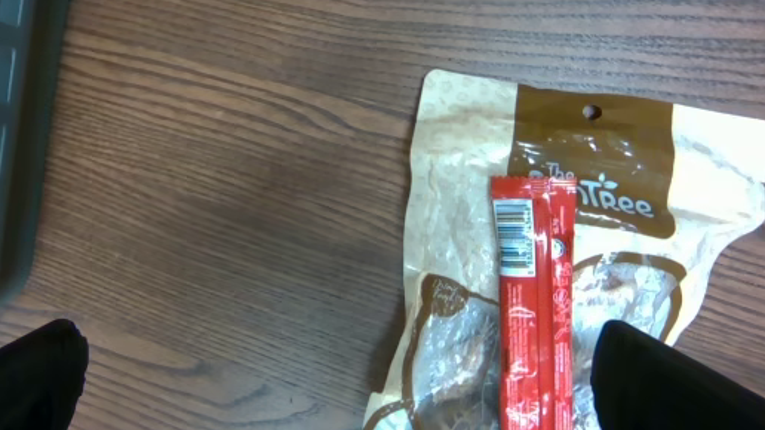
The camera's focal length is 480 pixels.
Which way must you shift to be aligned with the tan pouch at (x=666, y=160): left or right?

right

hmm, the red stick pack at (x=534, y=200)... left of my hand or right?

right

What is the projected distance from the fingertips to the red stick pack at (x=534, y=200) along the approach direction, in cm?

about 10.8 cm

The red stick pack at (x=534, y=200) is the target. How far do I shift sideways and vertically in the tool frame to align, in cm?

8.7 cm right, then 2.6 cm down

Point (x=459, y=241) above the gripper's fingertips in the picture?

yes

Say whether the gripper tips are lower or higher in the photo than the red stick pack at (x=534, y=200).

lower

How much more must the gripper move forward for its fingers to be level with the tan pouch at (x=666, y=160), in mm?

about 122 mm

